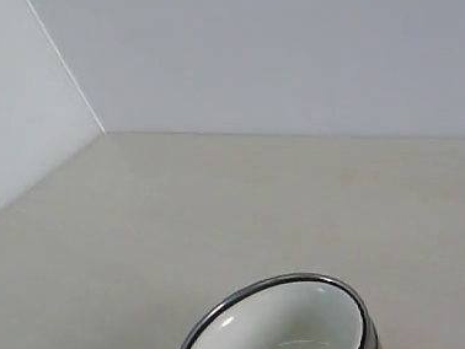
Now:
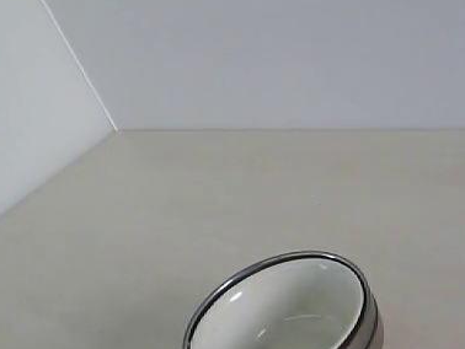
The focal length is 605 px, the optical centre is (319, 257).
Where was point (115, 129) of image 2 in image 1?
[102, 132]
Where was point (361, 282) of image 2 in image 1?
[360, 308]
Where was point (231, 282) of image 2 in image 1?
[223, 306]
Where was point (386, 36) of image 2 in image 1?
[383, 45]
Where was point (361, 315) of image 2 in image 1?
[360, 344]
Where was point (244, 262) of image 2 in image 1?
[236, 279]
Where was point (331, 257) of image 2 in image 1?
[329, 280]
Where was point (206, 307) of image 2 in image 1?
[196, 334]
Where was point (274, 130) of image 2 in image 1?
[268, 139]
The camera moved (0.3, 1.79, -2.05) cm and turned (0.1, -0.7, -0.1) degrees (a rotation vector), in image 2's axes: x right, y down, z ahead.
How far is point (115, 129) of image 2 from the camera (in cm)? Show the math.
Same point in image 1: (102, 132)
Lens distortion: small
With the camera's turn undone = (102, 132) rotated by (-0.1, 0.7, 0.1) degrees = (111, 133)
Parallax in x = 111 - 115 = -4 px, too small to triangulate
Depth ≈ 108.9 cm
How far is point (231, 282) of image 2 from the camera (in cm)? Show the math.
Same point in image 1: (223, 306)
Lens distortion: small
With the camera's turn undone = (223, 306) rotated by (-0.1, 0.7, 0.1) degrees = (230, 307)
Parallax in y = 307 - 282 = 25 px
Pixels from centre = 307 - 257 = 50 px
Depth = (focal length · move down - pixels from centre · move ahead) / parallax = (605 · 1.79 - 50 · (-2.05)) / 25 = (1082.95 - (-102.5)) / 25 = 1185.45 / 25 = 47.4 cm
